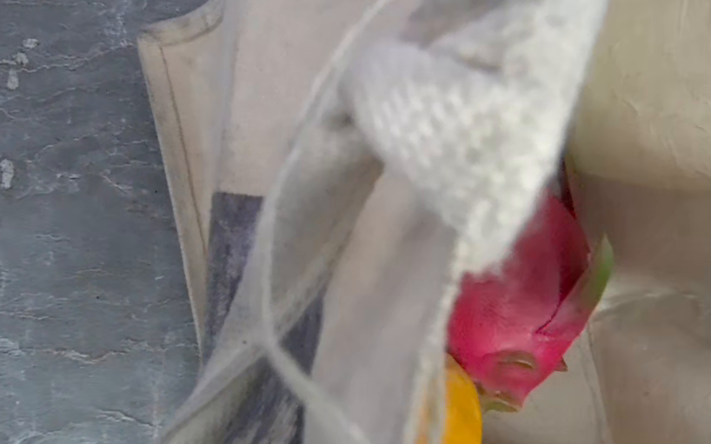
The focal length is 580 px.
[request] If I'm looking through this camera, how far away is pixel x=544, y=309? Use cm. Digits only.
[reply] 26
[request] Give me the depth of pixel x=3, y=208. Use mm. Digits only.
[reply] 294
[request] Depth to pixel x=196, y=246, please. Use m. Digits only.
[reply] 0.32
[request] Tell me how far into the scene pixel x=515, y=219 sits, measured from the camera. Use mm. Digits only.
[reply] 68
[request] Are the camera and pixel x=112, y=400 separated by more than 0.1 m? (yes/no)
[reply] Yes
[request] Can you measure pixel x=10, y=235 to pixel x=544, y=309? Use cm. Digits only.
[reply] 27
